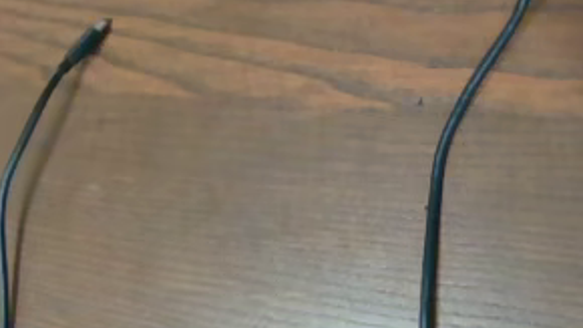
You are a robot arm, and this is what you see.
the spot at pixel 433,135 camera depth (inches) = 11.3
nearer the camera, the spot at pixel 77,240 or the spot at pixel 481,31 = spot at pixel 481,31
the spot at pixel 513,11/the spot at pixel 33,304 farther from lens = spot at pixel 33,304
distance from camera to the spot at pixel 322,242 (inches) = 12.0
